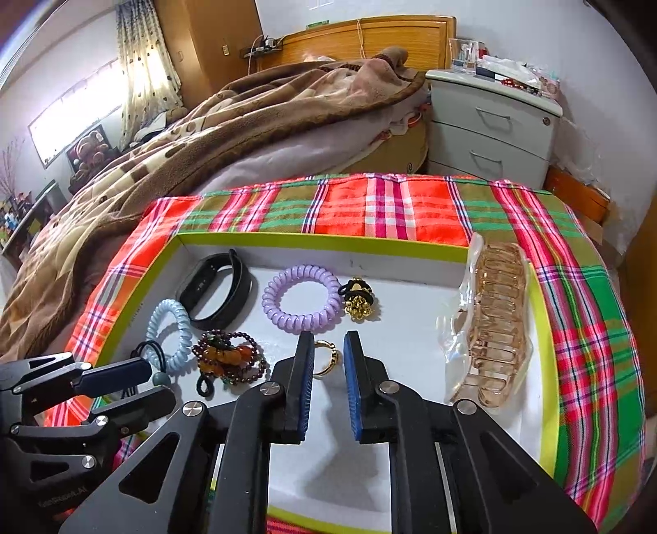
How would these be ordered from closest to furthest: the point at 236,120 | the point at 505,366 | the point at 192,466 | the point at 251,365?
the point at 192,466, the point at 505,366, the point at 251,365, the point at 236,120

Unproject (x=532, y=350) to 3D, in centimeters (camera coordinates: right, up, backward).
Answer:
(8.9, -3.2, -7.9)

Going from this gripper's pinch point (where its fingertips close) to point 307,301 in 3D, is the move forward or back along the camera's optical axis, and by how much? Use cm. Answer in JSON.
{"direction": "forward", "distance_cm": 3.6}

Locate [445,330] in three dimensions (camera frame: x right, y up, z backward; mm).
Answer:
(69, -32, -133)

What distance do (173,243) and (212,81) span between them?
71.45 inches

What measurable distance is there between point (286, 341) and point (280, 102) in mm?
924

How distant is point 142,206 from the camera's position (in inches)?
14.51

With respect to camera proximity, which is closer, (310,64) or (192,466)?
(192,466)

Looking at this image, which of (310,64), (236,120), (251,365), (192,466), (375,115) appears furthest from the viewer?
(310,64)

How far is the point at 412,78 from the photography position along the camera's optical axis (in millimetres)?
565

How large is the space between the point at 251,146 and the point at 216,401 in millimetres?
434

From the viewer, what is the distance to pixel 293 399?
0.242 feet

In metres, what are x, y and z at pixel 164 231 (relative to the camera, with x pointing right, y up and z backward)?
(-0.187, 0.051, -0.247)

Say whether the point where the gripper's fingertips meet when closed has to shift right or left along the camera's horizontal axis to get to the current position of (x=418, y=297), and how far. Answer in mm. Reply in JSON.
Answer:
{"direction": "right", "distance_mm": 57}

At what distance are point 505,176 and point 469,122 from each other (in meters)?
0.187

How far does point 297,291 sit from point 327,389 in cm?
7.1

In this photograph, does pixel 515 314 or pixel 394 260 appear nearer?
pixel 515 314

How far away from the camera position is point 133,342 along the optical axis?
154mm

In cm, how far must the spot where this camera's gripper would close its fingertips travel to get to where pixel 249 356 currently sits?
4.7

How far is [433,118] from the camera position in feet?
1.974

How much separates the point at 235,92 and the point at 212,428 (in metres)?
1.381

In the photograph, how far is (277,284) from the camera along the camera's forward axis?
0.172m

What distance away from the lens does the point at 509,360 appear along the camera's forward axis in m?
0.080

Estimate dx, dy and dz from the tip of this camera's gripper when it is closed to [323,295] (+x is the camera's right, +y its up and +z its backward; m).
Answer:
(-0.003, 0.023, -0.037)

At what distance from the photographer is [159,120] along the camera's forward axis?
1523 millimetres

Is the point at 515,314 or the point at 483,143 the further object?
the point at 483,143

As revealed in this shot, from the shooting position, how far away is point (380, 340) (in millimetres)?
140
